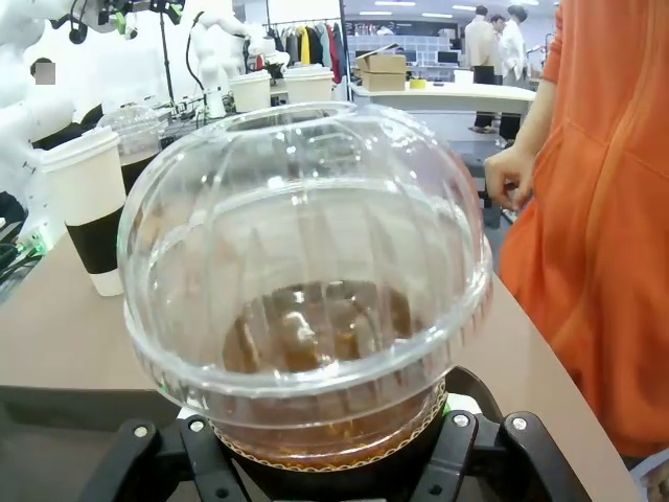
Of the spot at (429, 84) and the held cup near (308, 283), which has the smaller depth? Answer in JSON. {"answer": "held cup near (308, 283)"}
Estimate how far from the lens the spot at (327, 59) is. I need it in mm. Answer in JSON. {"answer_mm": 3732}
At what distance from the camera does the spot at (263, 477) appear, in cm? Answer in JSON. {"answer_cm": 8.7}
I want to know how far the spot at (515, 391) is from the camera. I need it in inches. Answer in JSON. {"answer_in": 9.0}
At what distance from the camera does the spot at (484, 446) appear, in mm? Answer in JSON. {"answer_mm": 88}
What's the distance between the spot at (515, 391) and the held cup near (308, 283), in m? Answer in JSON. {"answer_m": 0.218}
